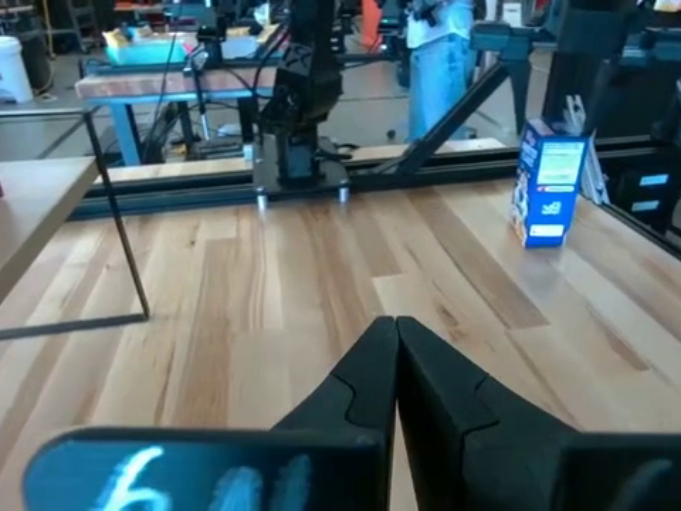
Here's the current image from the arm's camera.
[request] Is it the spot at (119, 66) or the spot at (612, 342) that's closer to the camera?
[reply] The spot at (612, 342)
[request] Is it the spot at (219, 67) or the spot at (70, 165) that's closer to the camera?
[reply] The spot at (70, 165)
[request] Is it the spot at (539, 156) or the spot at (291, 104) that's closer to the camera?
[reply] The spot at (539, 156)
